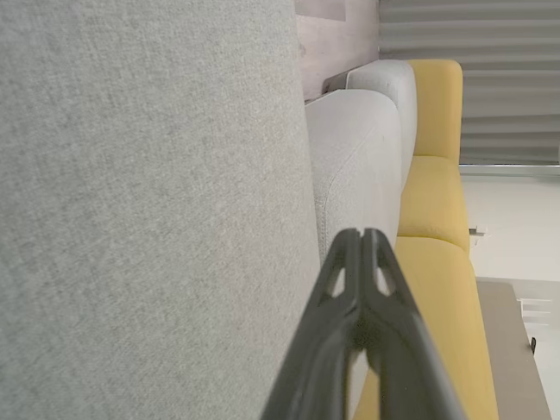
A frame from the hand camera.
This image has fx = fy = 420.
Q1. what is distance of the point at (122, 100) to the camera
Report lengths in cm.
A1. roughly 15.9 cm

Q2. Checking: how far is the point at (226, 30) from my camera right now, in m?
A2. roughly 0.226 m

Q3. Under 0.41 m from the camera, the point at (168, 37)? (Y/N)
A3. Y

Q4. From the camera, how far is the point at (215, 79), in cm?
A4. roughly 21.5 cm

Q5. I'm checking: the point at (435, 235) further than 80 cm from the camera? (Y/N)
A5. Y

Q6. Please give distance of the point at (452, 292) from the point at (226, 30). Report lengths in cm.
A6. roughly 130.5 cm

